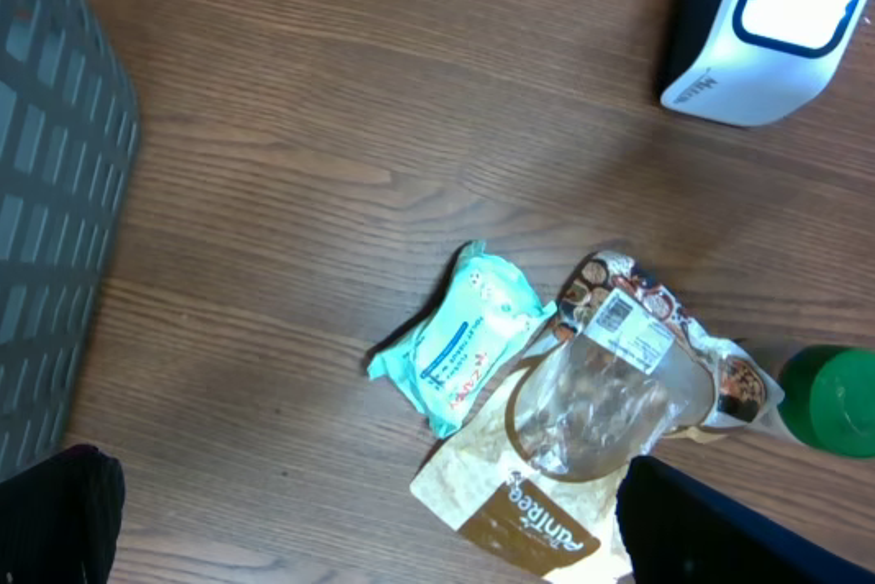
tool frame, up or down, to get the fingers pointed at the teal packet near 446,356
Down
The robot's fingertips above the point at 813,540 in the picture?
Yes
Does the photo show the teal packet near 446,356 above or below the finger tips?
Above
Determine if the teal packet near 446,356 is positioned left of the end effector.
No
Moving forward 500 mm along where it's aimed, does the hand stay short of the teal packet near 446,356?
No
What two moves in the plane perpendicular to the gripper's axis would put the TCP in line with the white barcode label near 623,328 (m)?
0.173 m right, 0.108 m down
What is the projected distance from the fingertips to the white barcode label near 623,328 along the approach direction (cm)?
23.9 cm
